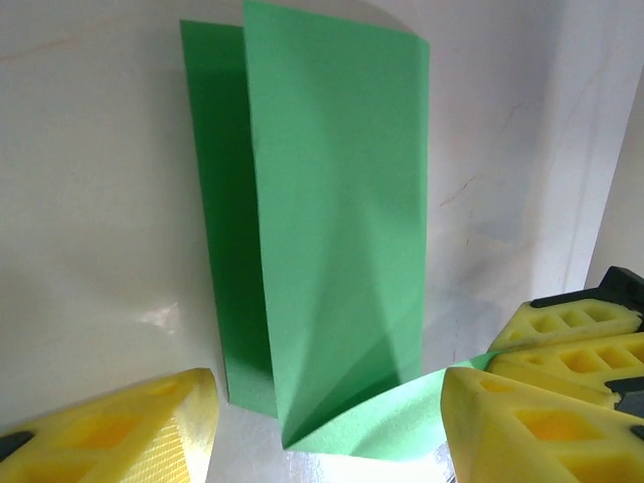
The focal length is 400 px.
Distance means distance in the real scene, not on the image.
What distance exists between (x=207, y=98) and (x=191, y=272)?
0.132 feet

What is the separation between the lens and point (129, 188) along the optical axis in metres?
0.079

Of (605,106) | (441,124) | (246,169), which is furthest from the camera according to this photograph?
(605,106)

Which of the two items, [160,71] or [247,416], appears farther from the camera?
[247,416]

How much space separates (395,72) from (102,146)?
0.089 meters

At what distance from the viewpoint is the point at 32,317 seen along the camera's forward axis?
2.85 inches

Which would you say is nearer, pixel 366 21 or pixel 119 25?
pixel 119 25

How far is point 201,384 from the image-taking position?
8.5cm

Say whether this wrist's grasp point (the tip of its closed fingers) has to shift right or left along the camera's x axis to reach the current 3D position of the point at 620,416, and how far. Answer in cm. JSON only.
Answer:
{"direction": "right", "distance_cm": 5.0}

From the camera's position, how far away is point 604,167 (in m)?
0.455

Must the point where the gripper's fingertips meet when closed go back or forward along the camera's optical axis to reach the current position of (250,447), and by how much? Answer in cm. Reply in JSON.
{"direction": "forward", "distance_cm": 3.2}

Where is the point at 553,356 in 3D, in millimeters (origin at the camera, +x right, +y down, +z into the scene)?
(86, 43, 145)

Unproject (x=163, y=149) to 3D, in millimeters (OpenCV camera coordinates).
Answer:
(-33, -19, 83)

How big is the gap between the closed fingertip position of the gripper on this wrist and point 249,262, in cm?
3.8

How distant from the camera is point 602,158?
43.6 cm

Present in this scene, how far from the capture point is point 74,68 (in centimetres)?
6.8

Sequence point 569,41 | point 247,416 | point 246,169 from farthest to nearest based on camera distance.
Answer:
point 569,41
point 247,416
point 246,169

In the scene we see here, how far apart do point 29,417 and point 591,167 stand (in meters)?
0.480

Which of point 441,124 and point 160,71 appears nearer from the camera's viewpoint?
point 160,71

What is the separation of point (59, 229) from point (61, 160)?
13 mm

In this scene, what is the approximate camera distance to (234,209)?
9.8 centimetres

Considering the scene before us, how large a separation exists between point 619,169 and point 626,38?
0.798 ft

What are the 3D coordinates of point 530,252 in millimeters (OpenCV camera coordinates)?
(165, 9, 312)

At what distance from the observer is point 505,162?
0.226 m

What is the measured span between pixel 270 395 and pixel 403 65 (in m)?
0.113

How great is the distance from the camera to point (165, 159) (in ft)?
0.274

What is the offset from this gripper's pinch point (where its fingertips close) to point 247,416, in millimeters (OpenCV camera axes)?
(-25, 19, 27)
